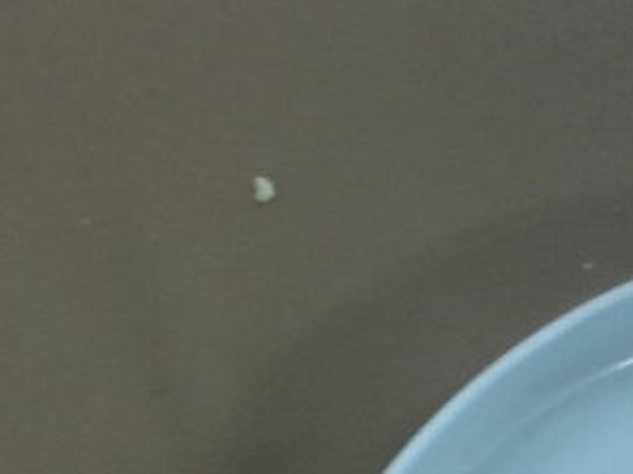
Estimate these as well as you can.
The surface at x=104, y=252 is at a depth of 166 millimetres.
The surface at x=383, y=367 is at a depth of 174 millimetres.
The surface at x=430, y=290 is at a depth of 177 millimetres.
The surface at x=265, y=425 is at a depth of 169 millimetres.
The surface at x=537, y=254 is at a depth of 181 millimetres.
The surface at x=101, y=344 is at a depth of 165 millimetres.
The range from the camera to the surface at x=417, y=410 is 175 millimetres.
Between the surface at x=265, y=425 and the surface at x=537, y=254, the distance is 58 millimetres.
